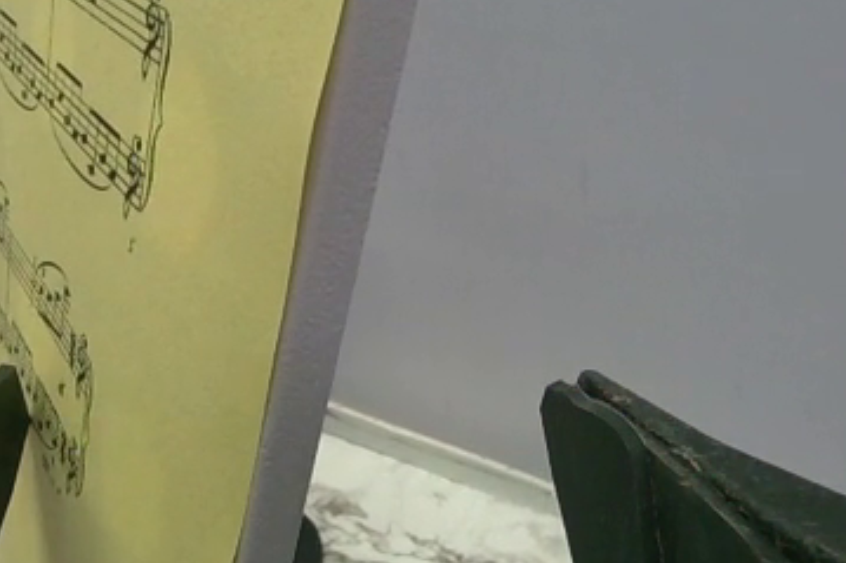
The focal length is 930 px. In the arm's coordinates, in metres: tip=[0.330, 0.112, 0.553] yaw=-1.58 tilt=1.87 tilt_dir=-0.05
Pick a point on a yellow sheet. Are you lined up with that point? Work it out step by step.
Yellow sheet: pixel (97, 142)
Spot straight below the gripper: (286, 394)
Error right in the image ≈ -0.015 m
Error up in the image ≈ -0.010 m (as if seen from straight overhead; perspective puts the point's pixel above the landing spot)
Image right, in the arm's axes = (cos(yaw), sin(yaw)) = (cos(-1.58), sin(-1.58)) = (-0.009, -1.000)
Image up, in the arm's axes = (-sin(yaw), cos(yaw)) = (1.000, -0.009)
Move = error right × image right + error up × image up = -0.015 × (-0.009, -1.000) + (-0.010) × (1.000, -0.009) = (-0.010, 0.015) m
Goal = tip + move = (0.330, 0.112) + (-0.010, 0.015) = (0.320, 0.127) m
Length of the move = √((-0.010)² + 0.015²) = 0.018 m
Lined up (within 0.02 m)? 0.018 < 0.02, so yes
